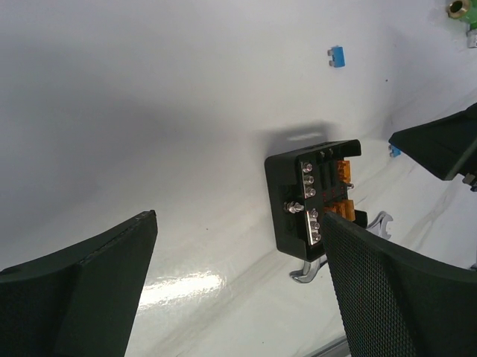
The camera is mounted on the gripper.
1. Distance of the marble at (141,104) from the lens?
It's about 7.0 inches away.
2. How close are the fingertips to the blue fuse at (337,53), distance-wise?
About 8.6 inches straight-line.
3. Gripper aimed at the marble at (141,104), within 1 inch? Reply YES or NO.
NO
